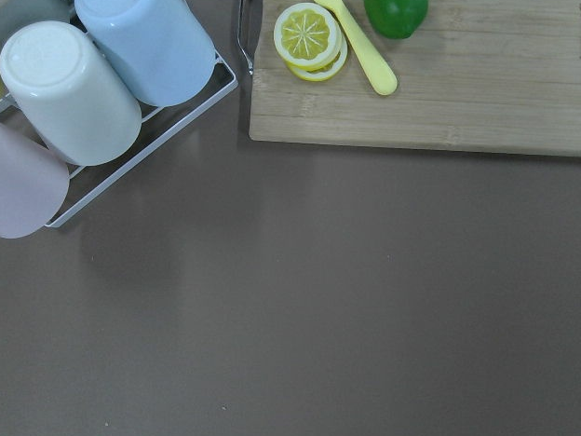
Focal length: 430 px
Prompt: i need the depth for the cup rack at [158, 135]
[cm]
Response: 41.2 centimeters, roughly.

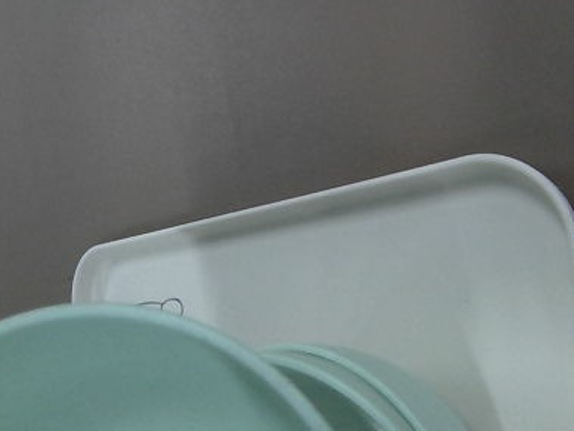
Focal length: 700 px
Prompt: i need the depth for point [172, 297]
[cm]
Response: 37.7 centimeters, roughly.

